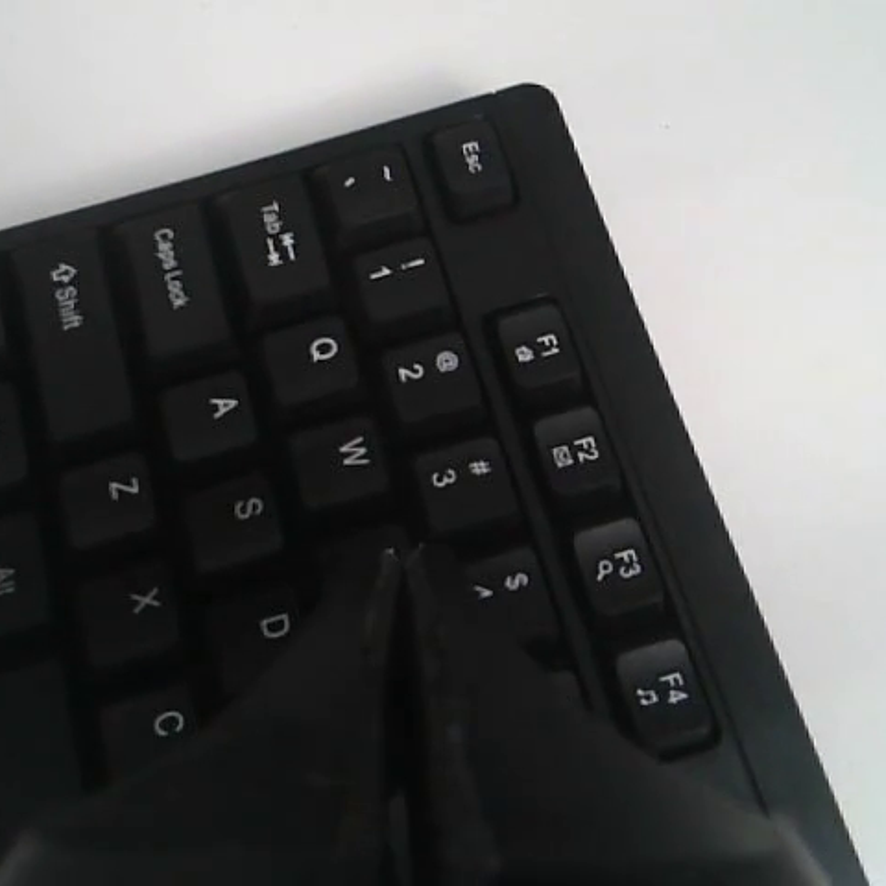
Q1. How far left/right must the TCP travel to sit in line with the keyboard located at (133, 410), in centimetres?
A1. left 4.5 centimetres

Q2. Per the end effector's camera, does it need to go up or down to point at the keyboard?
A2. up

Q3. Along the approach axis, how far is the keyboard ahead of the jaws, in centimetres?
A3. roughly 4.6 centimetres

